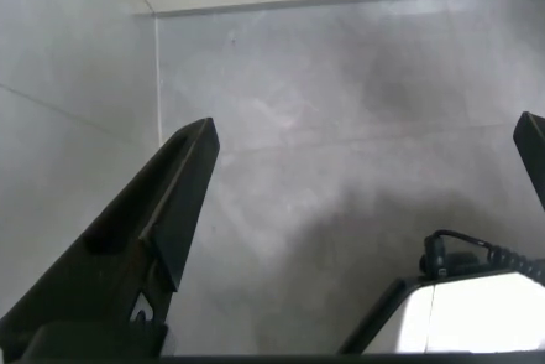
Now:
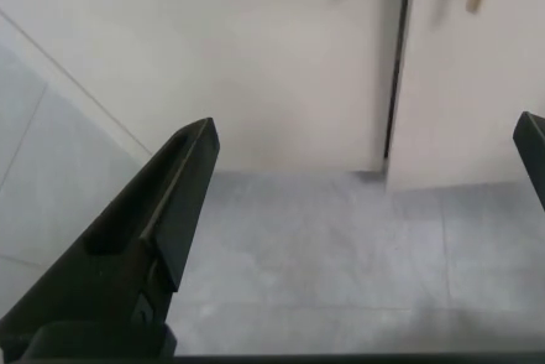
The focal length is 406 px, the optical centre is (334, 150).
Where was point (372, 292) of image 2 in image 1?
[393, 121]
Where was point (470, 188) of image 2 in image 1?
[478, 10]
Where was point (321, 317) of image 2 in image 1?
[347, 150]
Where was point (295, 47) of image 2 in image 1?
out of view
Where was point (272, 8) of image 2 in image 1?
out of view
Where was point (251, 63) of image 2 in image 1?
out of view
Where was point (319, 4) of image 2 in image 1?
out of view
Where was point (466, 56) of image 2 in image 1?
out of view
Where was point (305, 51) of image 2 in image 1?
out of view
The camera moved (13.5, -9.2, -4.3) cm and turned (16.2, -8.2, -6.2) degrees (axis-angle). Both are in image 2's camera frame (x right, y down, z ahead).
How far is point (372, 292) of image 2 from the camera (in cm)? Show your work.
Match in image 1: (393, 121)
Lens distortion: small
Without the rotation = (393, 121) rotated by (-16.2, 8.2, 6.2) degrees = (453, 248)
Parallax in x = 453 - 372 = 81 px
Pixels from centre = 453 - 334 = 119 px
Depth = (focal length × move right - pixels from centre × move ahead) / parallax = (406 × 13.5 - 119 × (-4.3)) / 81 = (5481 - (-511.7)) / 81 = 5992.7 / 81 = 74.0 cm
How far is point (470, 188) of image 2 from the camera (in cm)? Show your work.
Match in image 1: (478, 10)
Lens distortion: small
Without the rotation = (478, 10) rotated by (-16.2, 8.2, 6.2) degrees = (547, 144)
Parallax in x = 547 - 470 = 77 px
Pixels from centre = 547 - 334 = 213 px
Depth = (focal length × move right - pixels from centre × move ahead) / parallax = (406 × 13.5 - 213 × (-4.3)) / 77 = (5481 - (-915.9)) / 77 = 6396.9 / 77 = 83.1 cm
